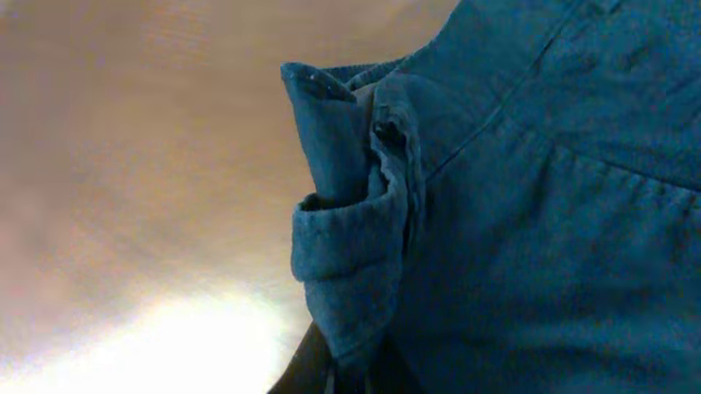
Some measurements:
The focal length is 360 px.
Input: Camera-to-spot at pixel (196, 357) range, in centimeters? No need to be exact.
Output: 24 cm
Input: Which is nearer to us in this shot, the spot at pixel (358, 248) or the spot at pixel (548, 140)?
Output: The spot at pixel (358, 248)
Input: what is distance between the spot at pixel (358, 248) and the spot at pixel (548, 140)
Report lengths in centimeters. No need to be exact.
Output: 14 cm
